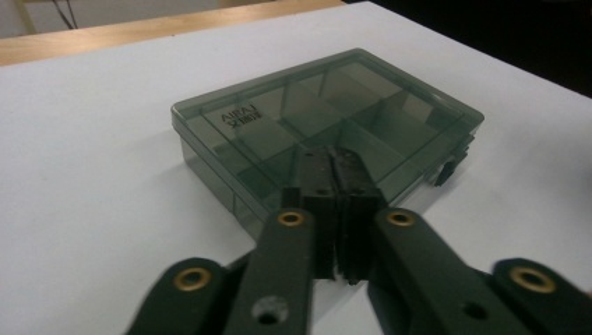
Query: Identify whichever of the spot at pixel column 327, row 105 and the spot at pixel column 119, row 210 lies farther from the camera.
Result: spot at pixel column 327, row 105
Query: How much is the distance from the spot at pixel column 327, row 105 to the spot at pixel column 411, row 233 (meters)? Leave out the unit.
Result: 0.171
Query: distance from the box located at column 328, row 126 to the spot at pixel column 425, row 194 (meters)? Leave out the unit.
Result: 0.095
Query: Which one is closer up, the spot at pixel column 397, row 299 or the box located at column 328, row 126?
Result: spot at pixel column 397, row 299
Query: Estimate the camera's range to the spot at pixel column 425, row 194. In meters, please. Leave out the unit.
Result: 0.234
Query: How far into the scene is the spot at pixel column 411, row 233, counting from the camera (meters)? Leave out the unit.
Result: 0.064
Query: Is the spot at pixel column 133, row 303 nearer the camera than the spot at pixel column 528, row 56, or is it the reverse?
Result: spot at pixel column 133, row 303
